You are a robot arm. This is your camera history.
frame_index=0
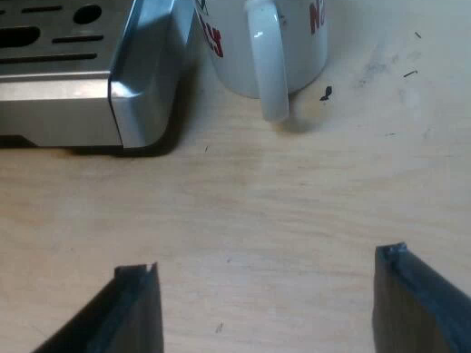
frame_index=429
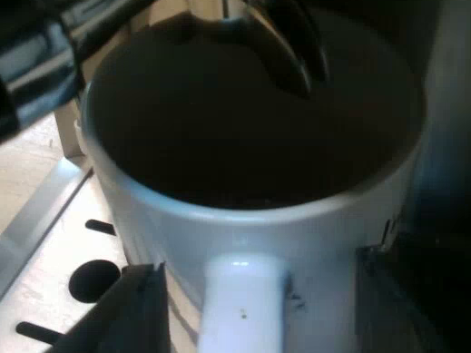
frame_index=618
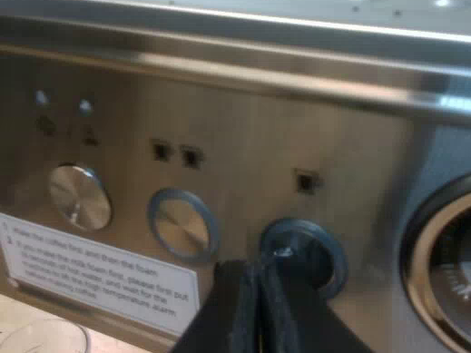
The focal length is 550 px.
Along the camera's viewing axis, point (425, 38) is 9 cm out.
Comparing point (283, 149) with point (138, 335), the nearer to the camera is point (283, 149).
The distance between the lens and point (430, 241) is 10 cm.
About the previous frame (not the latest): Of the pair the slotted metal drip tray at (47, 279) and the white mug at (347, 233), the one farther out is the slotted metal drip tray.
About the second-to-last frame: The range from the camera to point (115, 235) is 22 cm.
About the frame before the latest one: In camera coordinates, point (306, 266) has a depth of 12 cm.
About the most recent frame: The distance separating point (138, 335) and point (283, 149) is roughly 8 cm.
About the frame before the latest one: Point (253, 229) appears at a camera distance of 11 cm.
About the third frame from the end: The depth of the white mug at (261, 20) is 29 cm.
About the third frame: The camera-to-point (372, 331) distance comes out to 12 cm.
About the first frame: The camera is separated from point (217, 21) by 32 cm.
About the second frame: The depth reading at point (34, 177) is 28 cm.
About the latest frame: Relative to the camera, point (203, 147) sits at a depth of 12 cm.
